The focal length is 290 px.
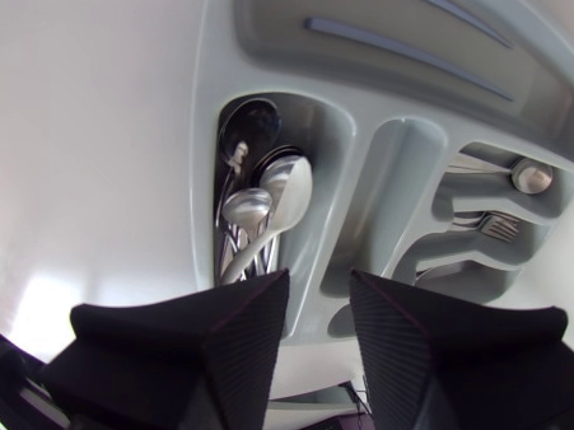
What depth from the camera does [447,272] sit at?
29.1 centimetres

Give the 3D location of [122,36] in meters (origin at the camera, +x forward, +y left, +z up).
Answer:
(0.099, 0.079, 0.080)

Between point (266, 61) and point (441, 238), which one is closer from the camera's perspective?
point (266, 61)

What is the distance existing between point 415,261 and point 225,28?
0.211m

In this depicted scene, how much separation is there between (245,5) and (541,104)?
0.879 ft

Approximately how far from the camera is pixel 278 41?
11.7 cm

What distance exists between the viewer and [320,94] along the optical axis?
0.104 metres

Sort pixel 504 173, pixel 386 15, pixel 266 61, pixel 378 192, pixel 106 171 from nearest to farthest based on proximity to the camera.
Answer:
pixel 266 61, pixel 386 15, pixel 106 171, pixel 378 192, pixel 504 173

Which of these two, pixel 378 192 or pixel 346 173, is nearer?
pixel 346 173

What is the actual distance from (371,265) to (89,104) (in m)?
0.197

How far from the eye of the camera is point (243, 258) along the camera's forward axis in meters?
0.158

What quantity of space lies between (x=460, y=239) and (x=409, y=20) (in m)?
0.210

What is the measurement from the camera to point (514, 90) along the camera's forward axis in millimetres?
163

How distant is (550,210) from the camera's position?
0.692ft

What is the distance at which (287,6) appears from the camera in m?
0.108

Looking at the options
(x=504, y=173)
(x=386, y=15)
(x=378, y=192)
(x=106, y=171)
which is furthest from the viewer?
(x=504, y=173)

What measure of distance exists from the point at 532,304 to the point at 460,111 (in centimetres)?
64.4

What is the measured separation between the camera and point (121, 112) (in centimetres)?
12.3

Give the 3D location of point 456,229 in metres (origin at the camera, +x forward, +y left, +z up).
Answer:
(0.239, -0.158, -0.015)

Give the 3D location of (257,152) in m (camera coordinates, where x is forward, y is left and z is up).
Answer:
(0.134, 0.014, 0.029)

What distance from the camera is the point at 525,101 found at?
171mm

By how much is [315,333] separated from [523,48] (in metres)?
0.283

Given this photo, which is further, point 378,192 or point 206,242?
point 378,192
